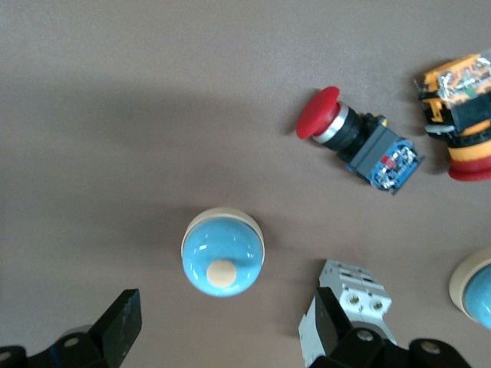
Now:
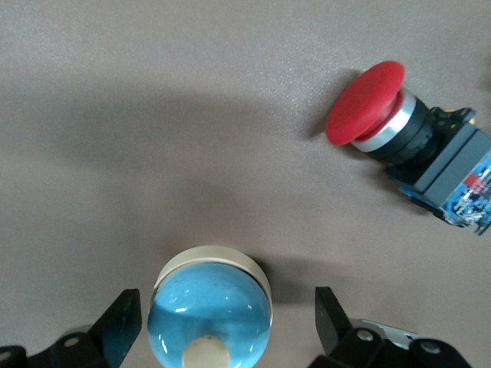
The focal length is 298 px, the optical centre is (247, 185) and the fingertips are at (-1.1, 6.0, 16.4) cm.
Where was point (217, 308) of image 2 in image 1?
[228, 245]
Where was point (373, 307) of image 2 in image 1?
[334, 250]
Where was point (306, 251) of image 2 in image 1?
[287, 211]
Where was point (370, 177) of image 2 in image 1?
[328, 160]
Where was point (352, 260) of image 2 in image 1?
[319, 217]
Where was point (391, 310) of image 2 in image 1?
[347, 252]
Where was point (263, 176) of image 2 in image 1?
[256, 159]
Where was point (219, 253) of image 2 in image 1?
[227, 211]
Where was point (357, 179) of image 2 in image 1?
[320, 161]
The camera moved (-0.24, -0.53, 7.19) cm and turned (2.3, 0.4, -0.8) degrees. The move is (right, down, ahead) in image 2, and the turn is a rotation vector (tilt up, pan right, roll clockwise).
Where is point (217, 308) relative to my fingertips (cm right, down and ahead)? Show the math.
Same point in image 1: (228, 245)
Lens distortion: small
With the camera's turn undone = (228, 245) rotated by (-2.3, -0.4, 0.8) degrees = (225, 257)
Disparity in y = 257 − 308 = -51 px
Pixels from centre = 257 − 185 = 72 px
Depth = (focal length × move down − pixels from centre × move ahead) ÷ disparity = (298 × (-0.53) − 72 × 7.19) ÷ (-51) = (-157.94 − 517.68) ÷ (-51) = -675.62 ÷ (-51) = 13.2 cm
Right of the camera = (x − centre x) × depth ÷ focal length = (217 − 247) × 13.2 ÷ 298 = -1.3 cm
Down from the camera = (y − centre y) × depth ÷ focal length = (308 − 185) × 13.2 ÷ 298 = 5.4 cm
From the fingertips = (right, down, depth) − fingertips = (-1.3, 5.4, 13.2) − (-1.1, 6.0, 16.4) = (-0.2, -0.6, -3.2) cm
Between the fingers? maybe
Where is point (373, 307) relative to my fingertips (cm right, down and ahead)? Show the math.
Same point in image 1: (334, 250)
Lens distortion: small
With the camera's turn undone = (334, 250) rotated by (-2.3, -0.4, 0.8) degrees = (332, 264)
Disparity in y = 264 − 307 = -43 px
Pixels from centre = 264 − 185 = 79 px
Depth = (focal length × move down − pixels from centre × move ahead) ÷ disparity = (298 × (-0.53) − 79 × 7.19) ÷ (-43) = (-157.94 − 568.01) ÷ (-43) = -725.95 ÷ (-43) = 16.9 cm
Right of the camera = (x − centre x) × depth ÷ focal length = (373 − 247) × 16.9 ÷ 298 = 7.1 cm
Down from the camera = (y − centre y) × depth ÷ focal length = (307 − 185) × 16.9 ÷ 298 = 6.9 cm
From the fingertips = (right, down, depth) − fingertips = (7.1, 6.9, 16.9) − (-1.1, 6.0, 16.4) = (8.2, 0.9, 0.5) cm
Between the fingers? no
